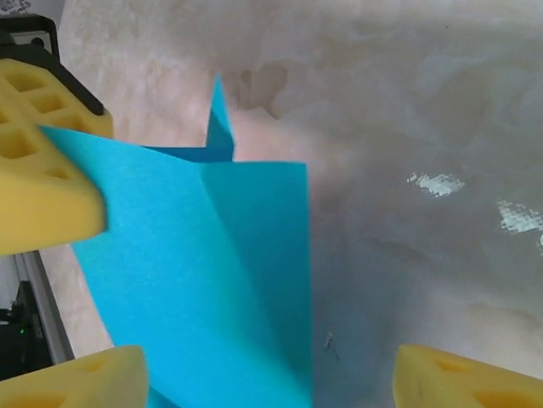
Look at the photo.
The spot at (434, 274) nearer to the lens than the spot at (262, 122)? True or false? true
I need to know which of the spot at (508, 279) and the spot at (161, 10) is farther from the camera. the spot at (161, 10)
Please report the distance between the lens and the spot at (522, 123). I need it in cm. Roughly is fine. Don't use digits. twelve centimetres
Let me know the depth of the spot at (366, 166). I need it in cm. Roughly is fine. Don't use digits. sixteen centimetres
Work out how far the spot at (30, 101) is from the camera's viewpoint. I need it in cm. Roughly is fine. Don't use digits. twelve centimetres
